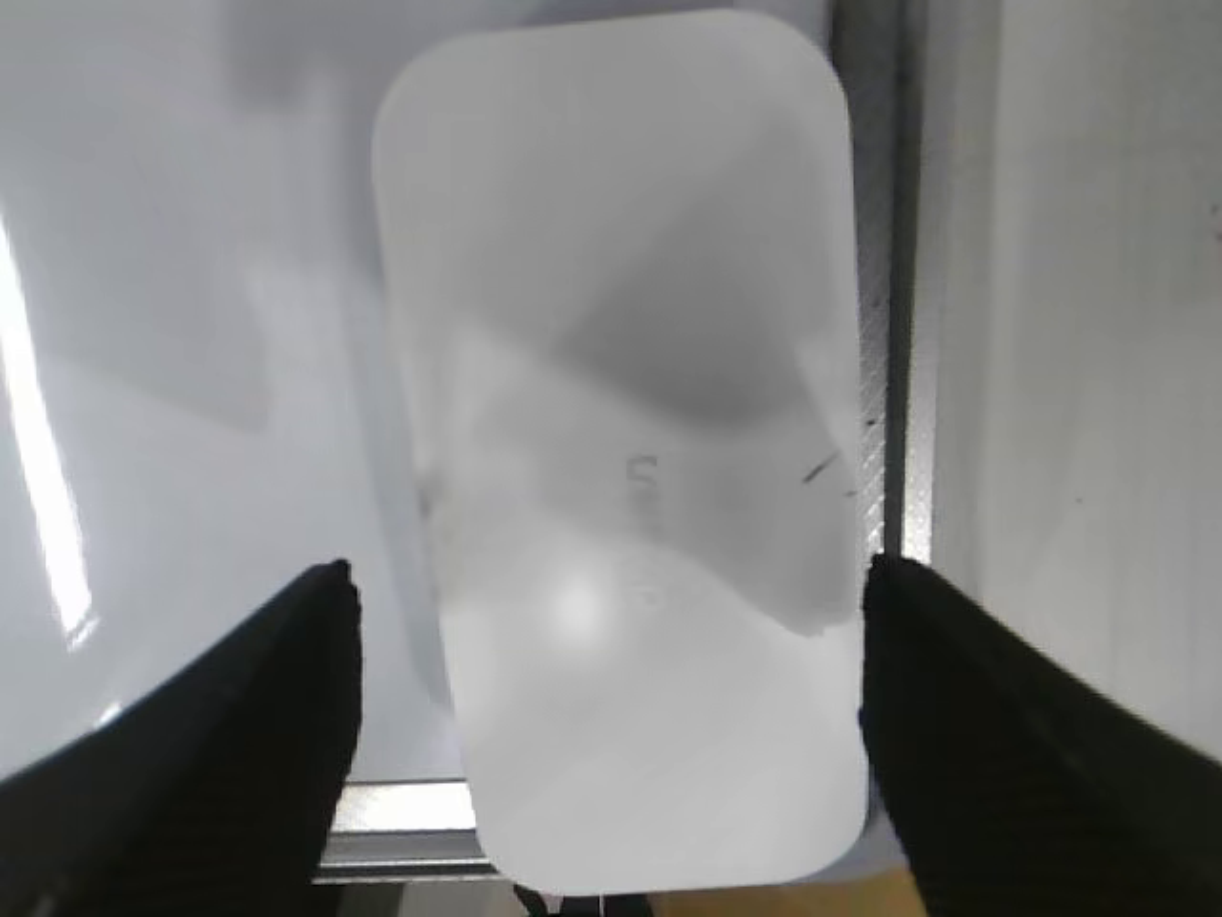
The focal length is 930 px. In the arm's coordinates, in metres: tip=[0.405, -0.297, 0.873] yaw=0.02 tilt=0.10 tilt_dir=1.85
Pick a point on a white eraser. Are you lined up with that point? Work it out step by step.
White eraser: at (621, 440)
Spot straight below the gripper: (606, 584)
Offset right in the picture: about 0.001 m
Offset up in the picture: about 0.021 m
Picture right, in the arm's axes = (cos(yaw), sin(yaw)) = (cos(0.02), sin(0.02)) = (1.000, 0.020)
Picture up, in the arm's axes = (-sin(yaw), cos(yaw)) = (-0.020, 1.000)
Move = offset right * picture right + offset up * picture up = 0.001 * (1.000, 0.020) + 0.021 * (-0.020, 1.000) = (0.001, 0.021) m
Goal = tip + move = (0.405, -0.297) + (0.001, 0.021) = (0.406, -0.276) m
Distance to move = sqrt(0.001^2 + 0.021^2) = 0.021 m
Lined up (within 0.02 m)? 0.021 >= 0.02, so no
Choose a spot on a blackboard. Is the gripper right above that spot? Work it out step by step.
Blackboard: at (172, 383)
Spot straight below the gripper: (606, 584)
Offset right in the picture: about -0.073 m
Offset up in the picture: about 0.018 m
Picture right, in the arm's axes = (cos(yaw), sin(yaw)) = (cos(0.02), sin(0.02)) = (1.000, 0.020)
Picture up, in the arm's axes = (-sin(yaw), cos(yaw)) = (-0.020, 1.000)
Move = offset right * picture right + offset up * picture up = -0.073 * (1.000, 0.020) + 0.018 * (-0.020, 1.000) = (-0.073, 0.017) m
Goal = tip + move = (0.405, -0.297) + (-0.073, 0.017) = (0.332, -0.280) m
Distance to move = sqrt((-0.073)^2 + 0.017^2) = 0.075 m
Lined up (within 0.02 m)? 0.075 >= 0.02, so no
